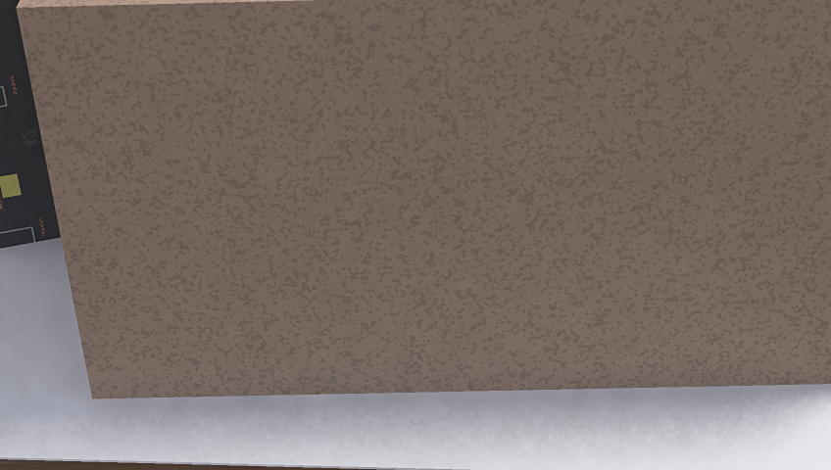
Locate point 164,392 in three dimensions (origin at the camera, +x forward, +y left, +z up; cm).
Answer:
(75.5, 12.9, -8.1)

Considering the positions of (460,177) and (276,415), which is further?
(276,415)

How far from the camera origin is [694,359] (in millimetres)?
743

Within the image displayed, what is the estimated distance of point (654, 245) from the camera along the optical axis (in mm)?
704

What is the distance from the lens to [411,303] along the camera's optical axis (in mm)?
723

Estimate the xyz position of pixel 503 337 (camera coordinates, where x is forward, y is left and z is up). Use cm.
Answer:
(73.5, -4.4, -5.1)

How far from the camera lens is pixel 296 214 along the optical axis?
695 mm

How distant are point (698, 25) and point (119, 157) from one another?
10.54 inches

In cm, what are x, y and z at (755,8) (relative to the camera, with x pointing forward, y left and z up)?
(63.5, -14.7, 9.8)

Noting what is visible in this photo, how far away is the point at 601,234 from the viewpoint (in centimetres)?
70.1

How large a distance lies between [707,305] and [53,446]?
1.083 ft

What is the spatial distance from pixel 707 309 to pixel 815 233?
2.56 inches

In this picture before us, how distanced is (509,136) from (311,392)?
17.9cm

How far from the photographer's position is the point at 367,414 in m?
0.742

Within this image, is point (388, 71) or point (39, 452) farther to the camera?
point (39, 452)

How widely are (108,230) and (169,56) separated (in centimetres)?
10.0

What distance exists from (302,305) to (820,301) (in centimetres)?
25.5

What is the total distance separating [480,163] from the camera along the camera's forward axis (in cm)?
67.9

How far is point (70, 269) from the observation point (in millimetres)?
712

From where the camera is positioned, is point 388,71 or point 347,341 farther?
point 347,341

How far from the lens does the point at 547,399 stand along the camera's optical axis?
748 mm
